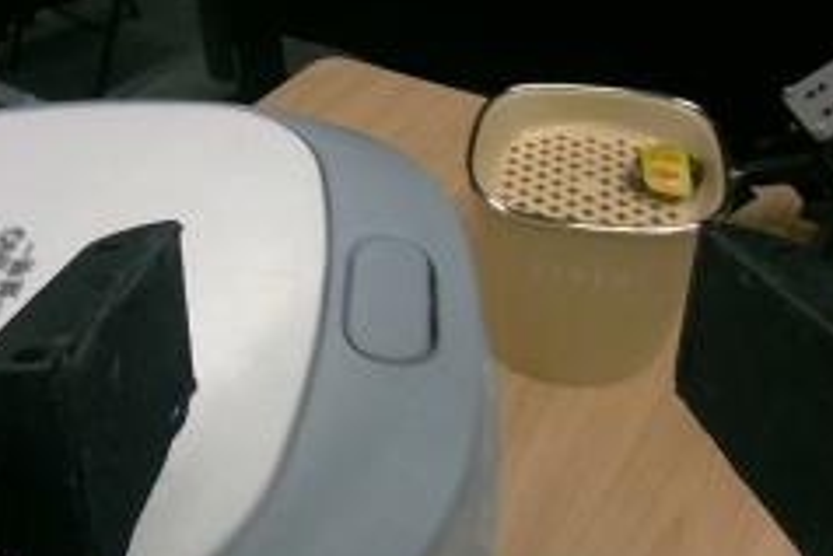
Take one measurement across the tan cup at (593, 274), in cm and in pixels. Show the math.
True span ≈ 18.4 cm
Endpoints: (588, 384), (602, 90)
Span in the image = √((602 − 588)² + (384 − 90)²) = 294 px
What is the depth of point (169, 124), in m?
0.226
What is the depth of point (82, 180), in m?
0.207
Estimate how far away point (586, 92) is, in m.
0.479
